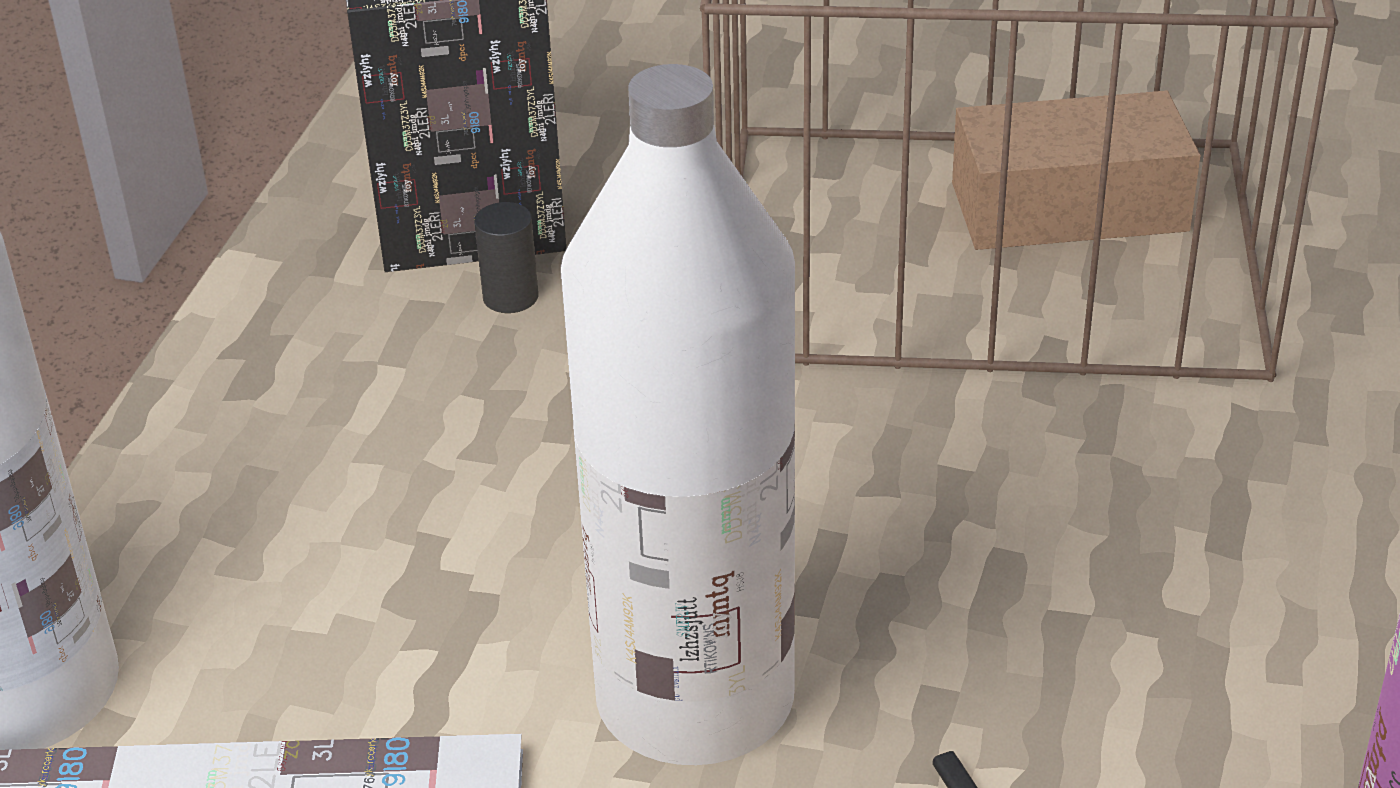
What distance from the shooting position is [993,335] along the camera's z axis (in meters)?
1.150

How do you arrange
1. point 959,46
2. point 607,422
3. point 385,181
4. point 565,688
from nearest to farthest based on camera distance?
point 607,422
point 565,688
point 385,181
point 959,46

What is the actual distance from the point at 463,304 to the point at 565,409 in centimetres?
10.7

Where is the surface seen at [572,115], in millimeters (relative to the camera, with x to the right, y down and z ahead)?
(-77, -167, 1362)

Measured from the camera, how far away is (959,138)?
1.262 metres

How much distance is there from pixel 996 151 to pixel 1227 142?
6.61 inches

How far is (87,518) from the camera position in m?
1.097

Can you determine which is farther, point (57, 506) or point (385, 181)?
point (385, 181)

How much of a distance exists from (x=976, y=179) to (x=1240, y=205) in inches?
6.21

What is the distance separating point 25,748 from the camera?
98.0cm

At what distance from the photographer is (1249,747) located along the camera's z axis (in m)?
0.967

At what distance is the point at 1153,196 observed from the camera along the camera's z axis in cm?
123.6

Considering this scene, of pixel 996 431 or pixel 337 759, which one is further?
pixel 996 431

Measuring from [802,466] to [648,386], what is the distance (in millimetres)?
289

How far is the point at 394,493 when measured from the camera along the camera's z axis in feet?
3.627

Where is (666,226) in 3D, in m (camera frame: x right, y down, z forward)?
(-0.012, -0.060, 0.811)

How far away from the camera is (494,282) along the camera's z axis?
1.202m

